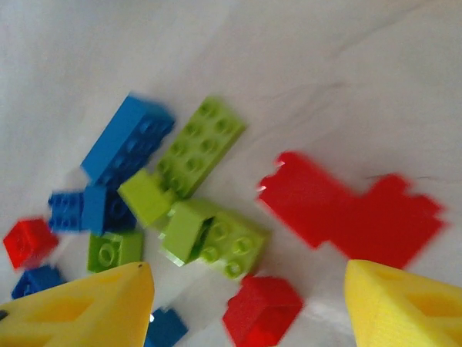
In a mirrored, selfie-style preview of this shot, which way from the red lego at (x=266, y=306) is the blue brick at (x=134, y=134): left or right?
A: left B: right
B
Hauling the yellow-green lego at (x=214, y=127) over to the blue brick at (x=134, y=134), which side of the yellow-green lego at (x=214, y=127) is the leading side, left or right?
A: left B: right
A
